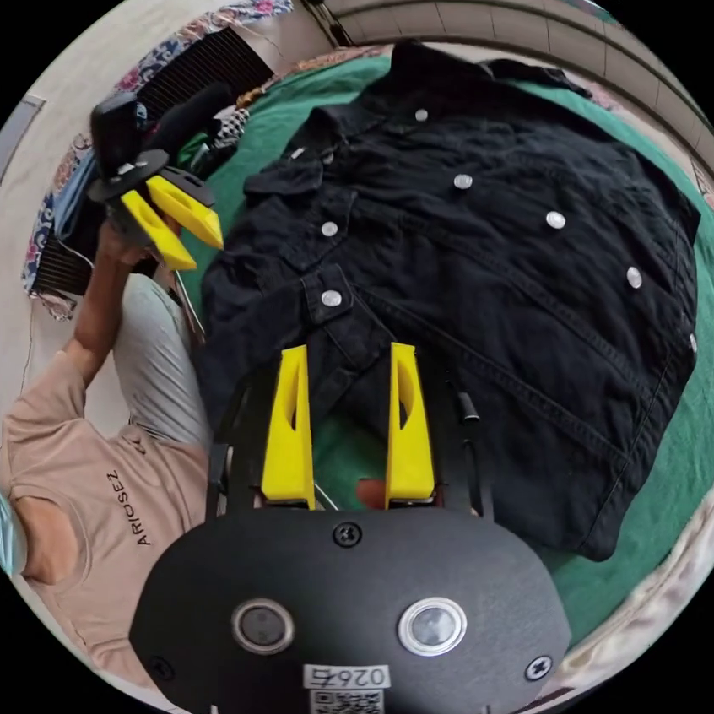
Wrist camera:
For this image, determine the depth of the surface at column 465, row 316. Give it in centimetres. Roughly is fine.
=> About 19 centimetres.
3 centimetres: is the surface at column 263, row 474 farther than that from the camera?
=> Yes.
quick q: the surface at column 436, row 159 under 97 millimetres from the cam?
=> No.
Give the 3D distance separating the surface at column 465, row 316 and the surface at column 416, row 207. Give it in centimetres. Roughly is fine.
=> About 13 centimetres.
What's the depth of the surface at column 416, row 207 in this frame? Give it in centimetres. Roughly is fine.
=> About 21 centimetres.
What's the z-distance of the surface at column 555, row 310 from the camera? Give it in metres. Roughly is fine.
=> About 0.16 metres.
